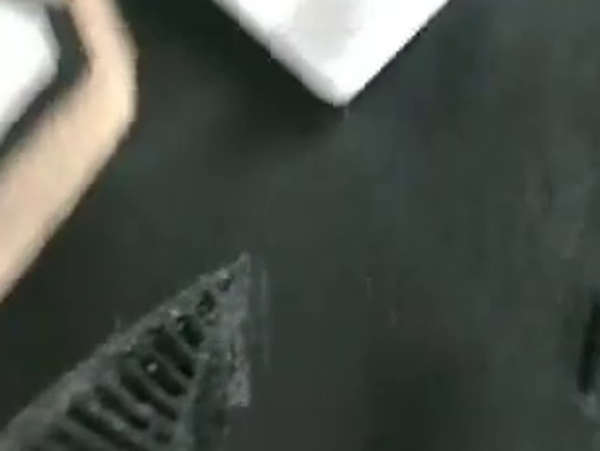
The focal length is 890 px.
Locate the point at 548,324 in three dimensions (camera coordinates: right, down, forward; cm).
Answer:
(4.5, 1.8, 16.2)

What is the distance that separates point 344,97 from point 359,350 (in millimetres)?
48

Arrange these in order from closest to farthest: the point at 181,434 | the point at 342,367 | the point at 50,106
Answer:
1. the point at 181,434
2. the point at 50,106
3. the point at 342,367

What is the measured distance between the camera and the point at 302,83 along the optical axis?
155mm

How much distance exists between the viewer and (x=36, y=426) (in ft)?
0.318

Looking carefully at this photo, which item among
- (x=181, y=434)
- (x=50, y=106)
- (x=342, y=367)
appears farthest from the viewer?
(x=342, y=367)

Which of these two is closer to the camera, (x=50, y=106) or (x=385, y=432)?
(x=50, y=106)

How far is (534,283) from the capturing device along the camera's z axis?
0.160m

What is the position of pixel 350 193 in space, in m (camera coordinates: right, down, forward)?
(0.009, -0.006, 0.158)

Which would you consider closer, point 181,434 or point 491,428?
point 181,434

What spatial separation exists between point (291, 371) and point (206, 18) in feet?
0.217

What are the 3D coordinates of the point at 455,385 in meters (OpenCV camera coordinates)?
(0.029, 0.029, 0.166)

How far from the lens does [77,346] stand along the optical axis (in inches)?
6.61

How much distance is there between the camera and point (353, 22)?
14.2 centimetres

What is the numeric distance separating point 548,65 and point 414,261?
4.2 centimetres

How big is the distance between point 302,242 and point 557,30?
0.058 m

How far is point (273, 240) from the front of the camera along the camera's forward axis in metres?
0.161

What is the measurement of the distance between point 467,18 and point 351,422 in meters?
0.077

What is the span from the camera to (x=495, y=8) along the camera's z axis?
0.150 m

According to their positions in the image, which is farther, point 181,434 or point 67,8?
point 67,8

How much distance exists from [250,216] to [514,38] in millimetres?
56

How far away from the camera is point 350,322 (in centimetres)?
16.4

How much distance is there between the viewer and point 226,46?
0.154 meters
